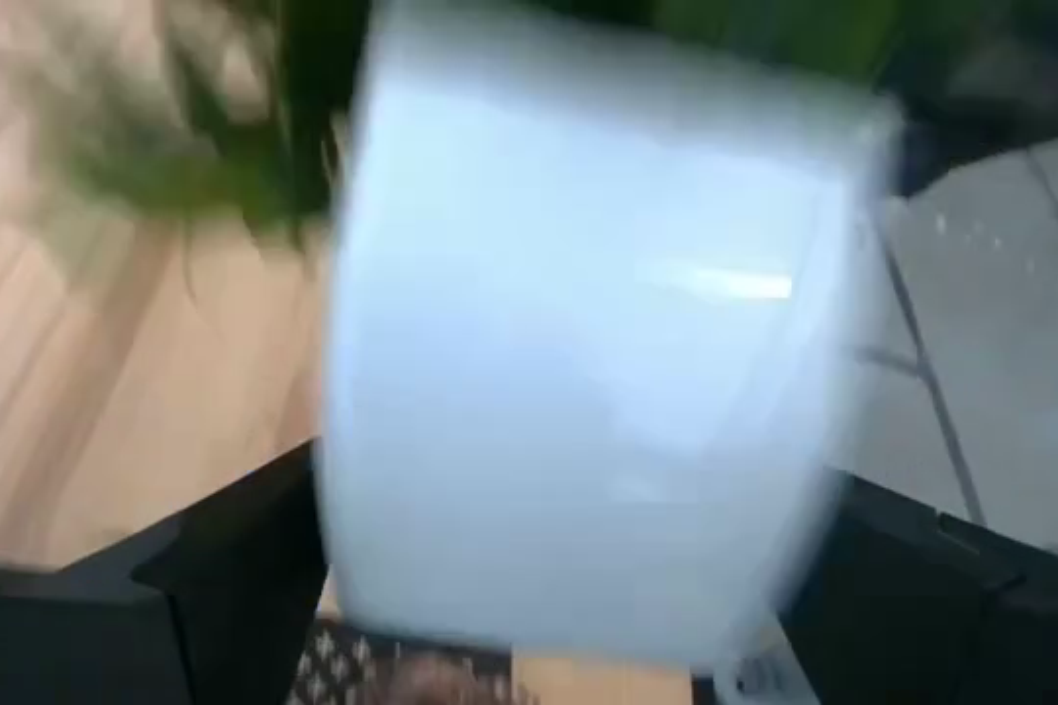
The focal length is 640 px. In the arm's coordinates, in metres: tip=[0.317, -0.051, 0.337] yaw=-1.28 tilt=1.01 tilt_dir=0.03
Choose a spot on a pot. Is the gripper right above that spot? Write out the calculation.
Pot: at (588, 335)
Where the gripper would land: (541, 469)
Gap right in the image: about -0.008 m (measured in the arm's xy plane; from this camera angle, the point appears right of the landing spot)
Gap up in the image: about 0.004 m
Image right, in the arm's axes = (cos(yaw), sin(yaw)) = (cos(-1.28), sin(-1.28)) = (0.287, -0.958)
Image up, in the arm's axes = (-sin(yaw), cos(yaw)) = (0.958, 0.287)
Move = gap right * image right + gap up * image up = -0.008 * (0.287, -0.958) + 0.004 * (0.958, 0.287) = (0.002, 0.009) m
Target = tip + move = (0.317, -0.051) + (0.002, 0.009) = (0.319, -0.042) m
Length of the move = sqrt(0.002^2 + 0.009^2) = 0.009 m
Lined up (within 0.02 m)? 0.009 < 0.02, so yes
